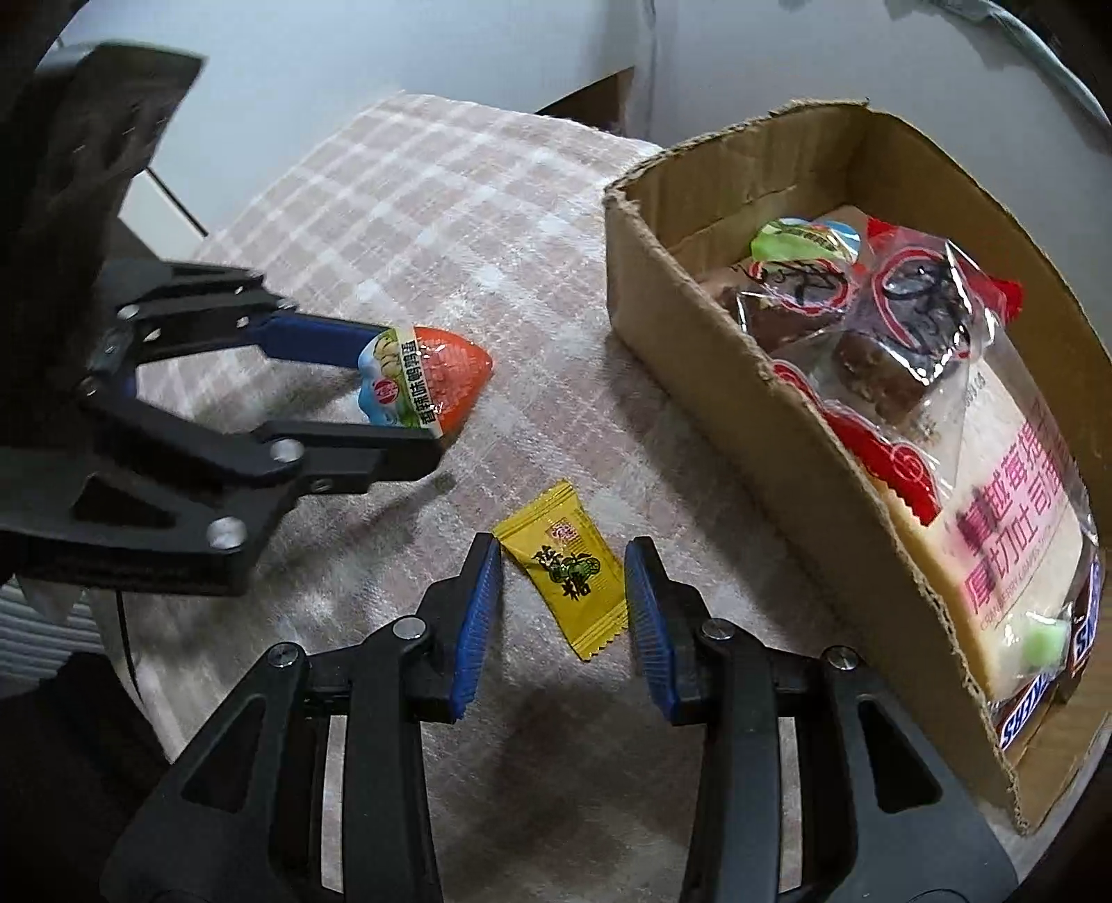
**Question:** Not the length, the width: how wide is the yellow candy @ (554, 540) (centimetres)? Tell me briefly.
**Answer:** Probably around 2.5 centimetres.

**Question:** Let me know the depth of the cardboard box @ (685, 214). Give it in centimetres. Tell me briefly.
**Answer:** Maybe 11.8 centimetres.

